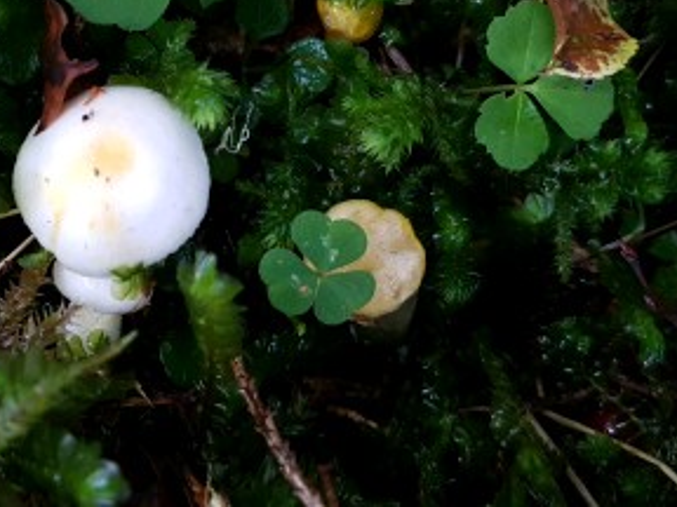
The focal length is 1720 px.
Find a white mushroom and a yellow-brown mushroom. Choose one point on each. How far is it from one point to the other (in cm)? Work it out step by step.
White mushroom: pixel (111, 191), depth ~ 22.7 cm
Yellow-brown mushroom: pixel (384, 257), depth ~ 24.7 cm
Offset across the image ~ 3.9 cm
Depth offset = 24.7 - 22.7 = 2.0 cm
Distance = sqrt(offset across the image**2 + depth offset**2) = sqrt(3.9**2 + 2.0**2) = 4.4 cm
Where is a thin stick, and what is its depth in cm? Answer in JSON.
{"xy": [626, 449], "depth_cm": 24.9}
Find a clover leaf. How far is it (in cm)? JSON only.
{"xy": [527, 97], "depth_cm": 25.6}
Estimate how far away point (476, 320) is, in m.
0.268
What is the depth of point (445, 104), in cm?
26.2
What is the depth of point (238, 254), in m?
0.258
